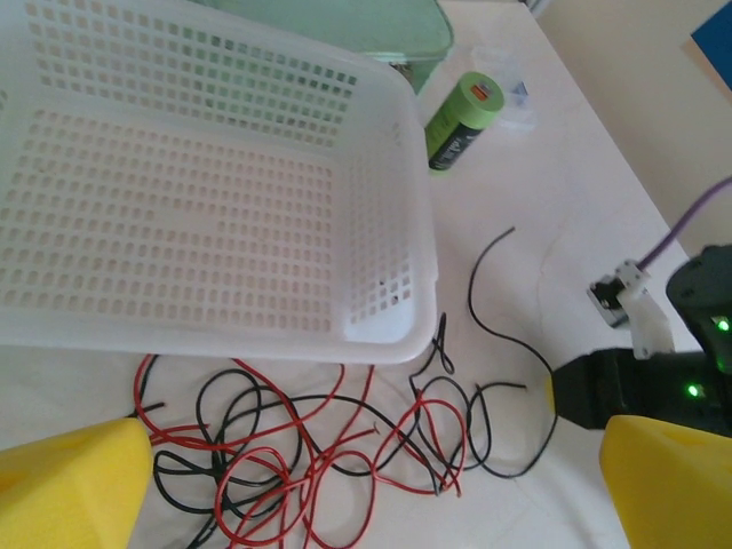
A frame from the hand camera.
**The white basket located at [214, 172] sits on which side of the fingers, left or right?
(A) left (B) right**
A

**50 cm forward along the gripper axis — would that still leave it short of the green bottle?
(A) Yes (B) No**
B

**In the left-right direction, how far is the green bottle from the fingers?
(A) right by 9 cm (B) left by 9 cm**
A

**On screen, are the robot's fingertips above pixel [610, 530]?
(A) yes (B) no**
A

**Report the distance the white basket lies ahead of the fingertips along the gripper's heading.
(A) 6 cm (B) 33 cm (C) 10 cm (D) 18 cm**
B

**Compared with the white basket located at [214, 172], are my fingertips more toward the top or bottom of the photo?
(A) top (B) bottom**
B

